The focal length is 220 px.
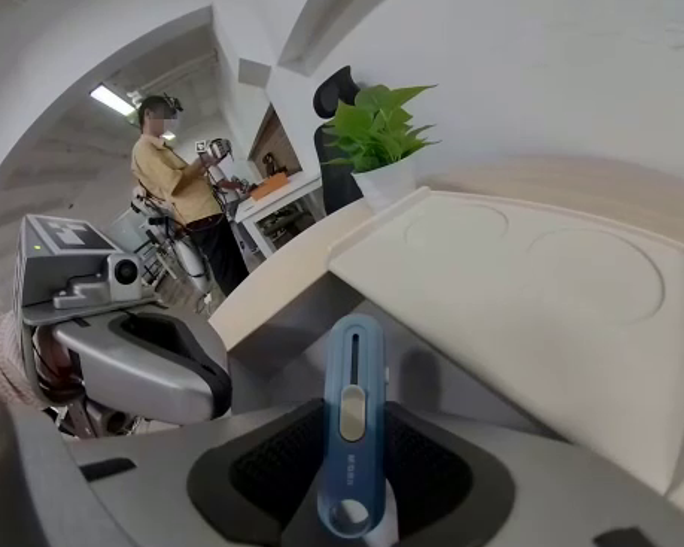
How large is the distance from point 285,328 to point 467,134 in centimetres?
78.0

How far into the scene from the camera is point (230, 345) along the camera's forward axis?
0.19 metres

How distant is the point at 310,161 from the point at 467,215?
162.9cm

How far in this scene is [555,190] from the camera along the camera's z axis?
278 millimetres

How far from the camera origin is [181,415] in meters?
0.08

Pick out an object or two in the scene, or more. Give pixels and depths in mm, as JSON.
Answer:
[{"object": "open box", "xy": [468, 361], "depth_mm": 87}]

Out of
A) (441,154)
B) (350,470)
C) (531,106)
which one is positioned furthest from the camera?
(441,154)

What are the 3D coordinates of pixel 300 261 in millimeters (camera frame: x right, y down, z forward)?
(-79, -23, 420)

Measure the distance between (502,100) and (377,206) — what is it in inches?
20.04

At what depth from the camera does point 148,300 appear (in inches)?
5.61

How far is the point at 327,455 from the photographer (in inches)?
3.49

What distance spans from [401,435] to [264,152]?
4.52 meters

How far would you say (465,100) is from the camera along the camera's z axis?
53.2 cm

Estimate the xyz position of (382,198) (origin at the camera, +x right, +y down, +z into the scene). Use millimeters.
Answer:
(67, -125, 364)

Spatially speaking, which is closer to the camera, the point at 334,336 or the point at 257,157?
the point at 334,336

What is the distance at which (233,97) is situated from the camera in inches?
111.19

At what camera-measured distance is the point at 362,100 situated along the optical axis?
0.29 metres

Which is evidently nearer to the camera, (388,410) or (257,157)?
(388,410)
